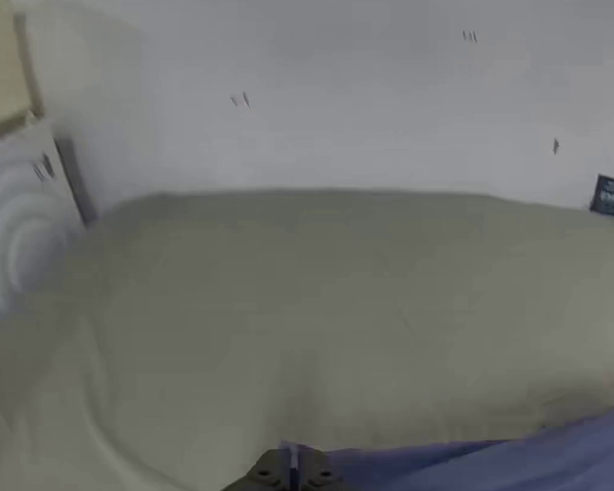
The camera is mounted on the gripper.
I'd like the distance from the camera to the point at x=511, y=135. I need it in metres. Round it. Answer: The camera is separated from the point at x=511, y=135 by 0.93 m.
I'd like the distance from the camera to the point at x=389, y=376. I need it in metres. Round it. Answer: The camera is separated from the point at x=389, y=376 by 0.42 m.
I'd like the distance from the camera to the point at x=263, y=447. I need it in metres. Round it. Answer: The camera is separated from the point at x=263, y=447 by 0.34 m.
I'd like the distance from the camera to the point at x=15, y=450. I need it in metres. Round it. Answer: The camera is separated from the point at x=15, y=450 by 0.30 m.
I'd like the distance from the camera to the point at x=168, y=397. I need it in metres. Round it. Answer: The camera is separated from the point at x=168, y=397 by 0.39 m.
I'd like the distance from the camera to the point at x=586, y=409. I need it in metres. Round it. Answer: The camera is separated from the point at x=586, y=409 by 0.33 m.
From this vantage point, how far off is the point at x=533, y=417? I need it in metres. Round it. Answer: The distance between the lens and the point at x=533, y=417 is 0.34 m.
